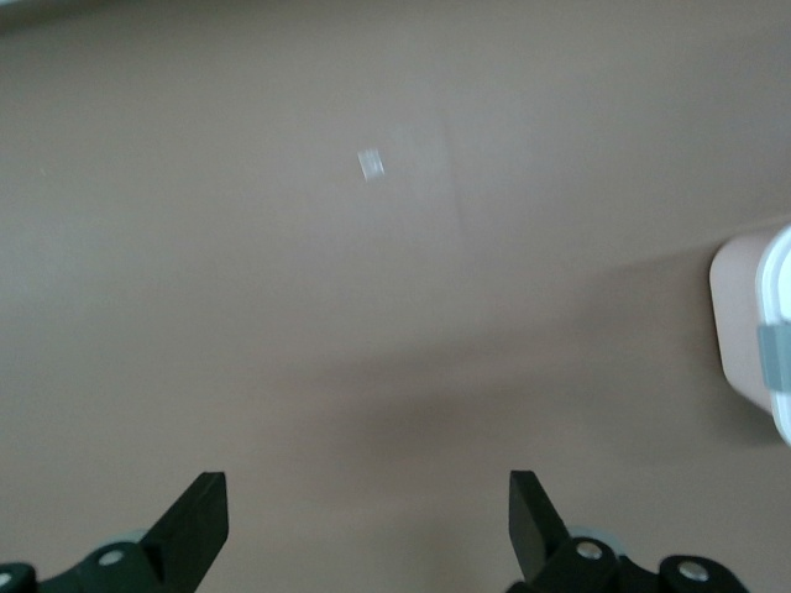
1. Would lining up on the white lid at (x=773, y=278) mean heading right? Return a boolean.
true
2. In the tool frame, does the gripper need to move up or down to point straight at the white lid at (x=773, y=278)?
You'd move up.
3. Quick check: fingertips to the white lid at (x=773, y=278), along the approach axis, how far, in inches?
About 10.6 in along the axis.
